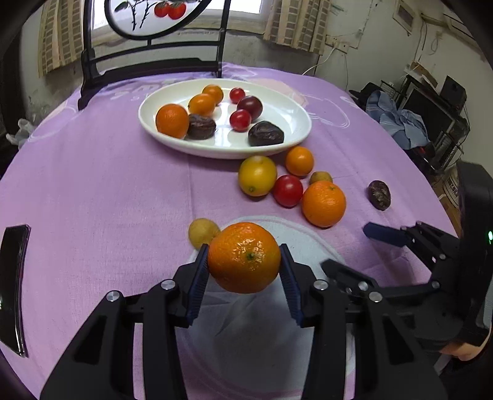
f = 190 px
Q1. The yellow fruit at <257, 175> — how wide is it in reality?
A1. About 4 centimetres, judging by the image.

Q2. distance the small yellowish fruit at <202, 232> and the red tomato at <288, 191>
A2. About 9 centimetres, straight-line.

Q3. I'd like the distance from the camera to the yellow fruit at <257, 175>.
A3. 17 centimetres from the camera.

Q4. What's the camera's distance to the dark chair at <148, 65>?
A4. 33 centimetres or so.

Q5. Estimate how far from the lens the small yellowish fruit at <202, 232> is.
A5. The camera is 14 centimetres from the small yellowish fruit at <202, 232>.

